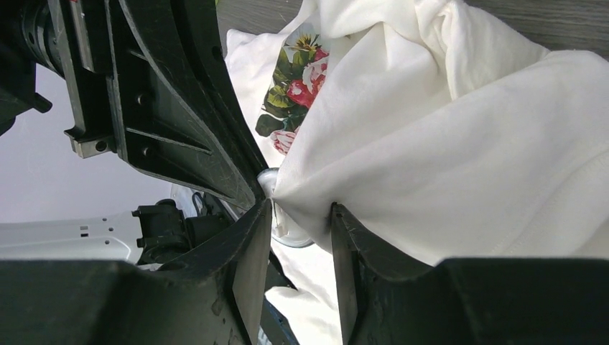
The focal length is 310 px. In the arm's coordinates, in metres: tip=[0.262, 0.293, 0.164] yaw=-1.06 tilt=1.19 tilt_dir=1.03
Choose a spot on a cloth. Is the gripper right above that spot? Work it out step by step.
Cloth: at (449, 136)
Spot straight below the gripper: (299, 208)
Error right in the picture ≈ 0.046 m
Error up in the picture ≈ 0.035 m
Picture right, in the arm's axes = (cos(yaw), sin(yaw)) = (cos(-1.06), sin(-1.06)) = (0.489, -0.872)
Picture up, in the arm's axes = (-sin(yaw), cos(yaw)) = (0.872, 0.489)
Move = error right × picture right + error up × picture up = 0.046 × (0.489, -0.872) + 0.035 × (0.872, 0.489) = (0.053, -0.023) m
Target = tip + move = (0.262, 0.293) + (0.053, -0.023) = (0.315, 0.270) m
Length of the move = √(0.053² + (-0.023)²) = 0.058 m
Lined up (within 0.02 m)? 0.058 ≥ 0.02, so no
